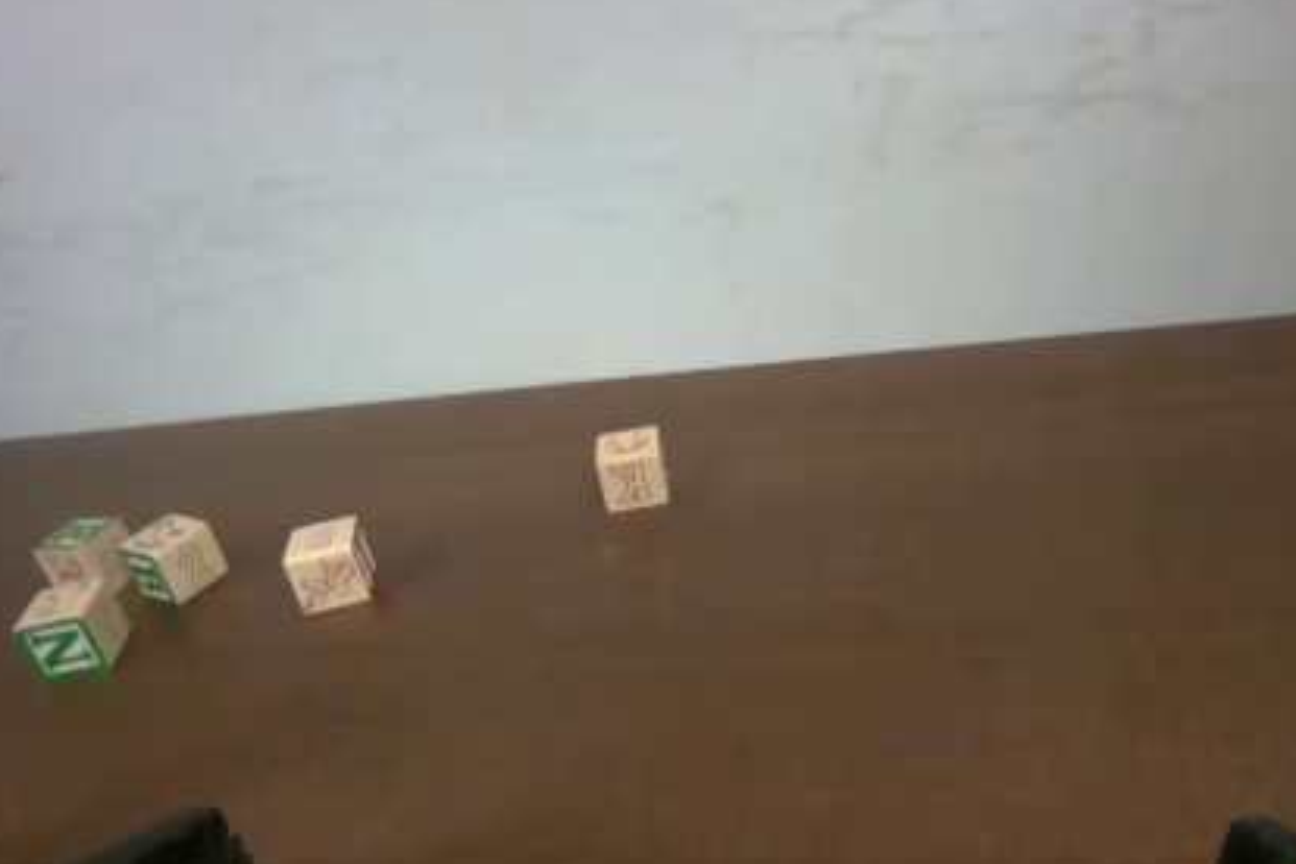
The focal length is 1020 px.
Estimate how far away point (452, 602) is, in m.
0.452
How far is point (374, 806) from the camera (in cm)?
35.0
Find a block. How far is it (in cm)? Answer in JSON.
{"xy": [176, 558], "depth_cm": 47.7}
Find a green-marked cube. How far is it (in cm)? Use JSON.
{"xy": [73, 630], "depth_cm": 43.4}
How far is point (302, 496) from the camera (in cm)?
56.7
